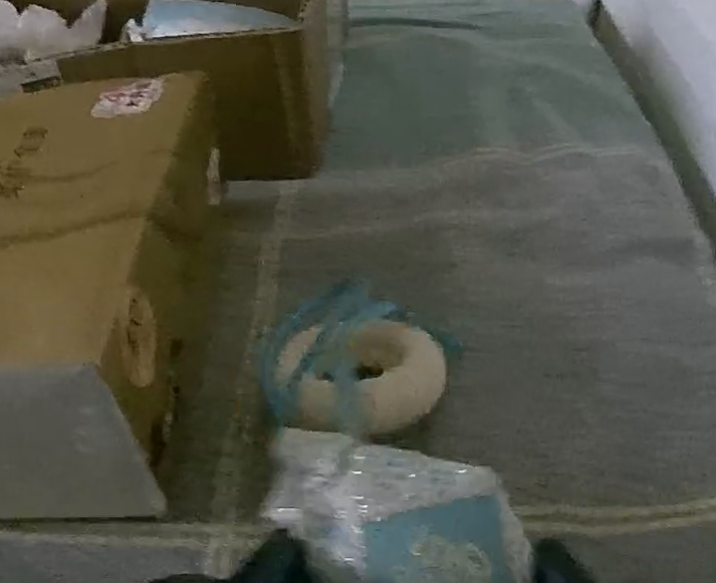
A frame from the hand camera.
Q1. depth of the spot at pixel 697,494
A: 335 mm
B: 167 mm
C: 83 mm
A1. B

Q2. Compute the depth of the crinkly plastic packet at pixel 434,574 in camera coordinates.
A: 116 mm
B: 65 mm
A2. A

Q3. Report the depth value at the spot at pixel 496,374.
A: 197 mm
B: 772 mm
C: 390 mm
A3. A

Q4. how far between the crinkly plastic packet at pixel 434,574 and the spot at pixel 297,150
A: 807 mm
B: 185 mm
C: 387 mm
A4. B

